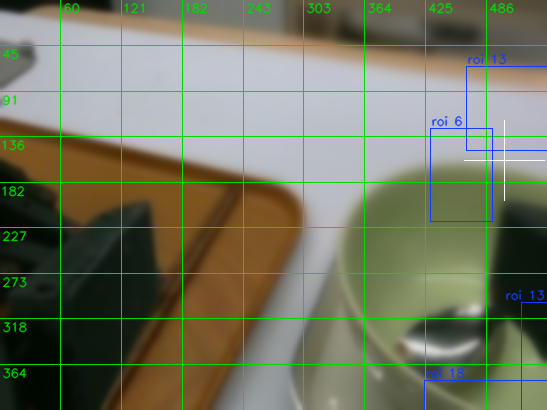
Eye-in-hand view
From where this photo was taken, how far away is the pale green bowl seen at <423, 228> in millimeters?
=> 209
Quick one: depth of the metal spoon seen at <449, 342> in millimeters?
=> 175
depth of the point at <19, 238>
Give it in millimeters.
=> 204
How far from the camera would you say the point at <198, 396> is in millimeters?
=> 189
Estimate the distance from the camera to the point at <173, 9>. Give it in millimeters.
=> 1635
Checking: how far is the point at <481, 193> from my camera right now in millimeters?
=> 201
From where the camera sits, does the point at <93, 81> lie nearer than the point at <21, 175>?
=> Nope.
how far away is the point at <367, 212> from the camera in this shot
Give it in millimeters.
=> 187
